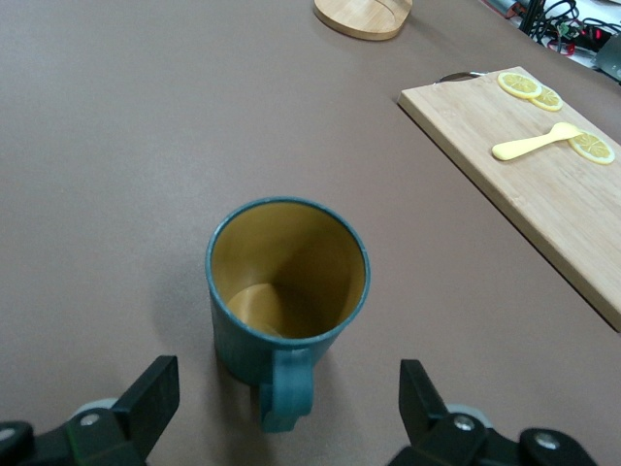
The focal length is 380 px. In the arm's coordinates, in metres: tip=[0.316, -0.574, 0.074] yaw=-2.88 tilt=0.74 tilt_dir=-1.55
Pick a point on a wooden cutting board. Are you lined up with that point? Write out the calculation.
Wooden cutting board: at (561, 198)
Where the gripper would land, going straight down: (289, 379)
Offset right in the picture ≈ 0.291 m
Offset up in the picture ≈ 0.209 m
Picture right, in the arm's axes = (cos(yaw), sin(yaw)) = (cos(-2.88), sin(-2.88)) = (-0.966, -0.259)
Picture up, in the arm's axes = (-sin(yaw), cos(yaw)) = (0.259, -0.966)
Move = offset right * picture right + offset up * picture up = 0.291 * (-0.966, -0.259) + 0.209 * (0.259, -0.966) = (-0.227, -0.277) m
Goal = tip + move = (0.316, -0.574) + (-0.227, -0.277) = (0.089, -0.851) m
Distance to move = sqrt((-0.227)^2 + (-0.277)^2) = 0.358 m
Lined up (within 0.02 m)? 0.358 >= 0.02, so no
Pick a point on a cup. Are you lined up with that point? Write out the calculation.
Cup: at (287, 271)
Where the gripper would land, going straight down: (289, 379)
Offset right in the picture ≈ 0.006 m
Offset up in the picture ≈ 0.091 m
Picture right, in the arm's axes = (cos(yaw), sin(yaw)) = (cos(-2.88), sin(-2.88)) = (-0.966, -0.259)
Picture up, in the arm's axes = (-sin(yaw), cos(yaw)) = (0.259, -0.966)
Move = offset right * picture right + offset up * picture up = 0.006 * (-0.966, -0.259) + 0.091 * (0.259, -0.966) = (0.018, -0.089) m
Goal = tip + move = (0.316, -0.574) + (0.018, -0.089) = (0.334, -0.663) m
Distance to move = sqrt(0.018^2 + (-0.089)^2) = 0.091 m
Lined up (within 0.02 m)? 0.091 >= 0.02, so no
